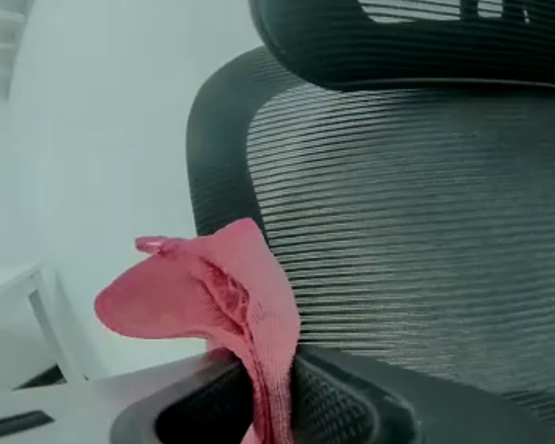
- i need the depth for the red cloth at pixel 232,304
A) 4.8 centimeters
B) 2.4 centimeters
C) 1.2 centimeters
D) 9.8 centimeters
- D)
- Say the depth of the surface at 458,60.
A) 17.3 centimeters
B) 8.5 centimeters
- B)
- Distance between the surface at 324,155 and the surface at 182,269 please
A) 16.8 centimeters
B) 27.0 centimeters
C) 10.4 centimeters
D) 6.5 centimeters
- C)
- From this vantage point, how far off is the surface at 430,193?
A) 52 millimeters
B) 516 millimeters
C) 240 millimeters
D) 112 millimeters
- D)
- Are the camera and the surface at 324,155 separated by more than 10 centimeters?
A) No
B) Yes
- B)
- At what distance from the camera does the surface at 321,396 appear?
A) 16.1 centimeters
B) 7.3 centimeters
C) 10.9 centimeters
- B)
